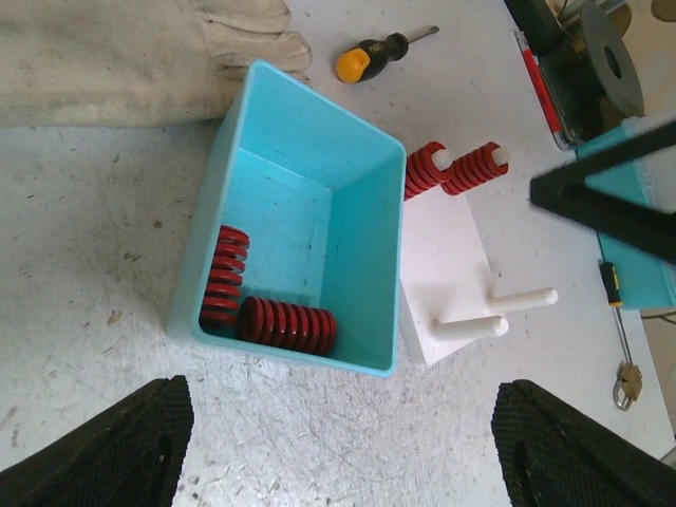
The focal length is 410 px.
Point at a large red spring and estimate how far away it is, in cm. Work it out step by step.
Pixel: (219, 305)
Edges: (215, 327), (237, 229)
Size in the image = sqrt((237 - 215)**2 + (327 - 229)**2) = 100 px
Real size ~ 5.3 cm
Distance from the camera = focal length * real size / size in the image = 410 * 5.3 / 100 = 21.7 cm
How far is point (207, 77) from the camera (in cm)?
24.5
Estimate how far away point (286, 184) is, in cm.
28.7
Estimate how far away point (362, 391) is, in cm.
28.6
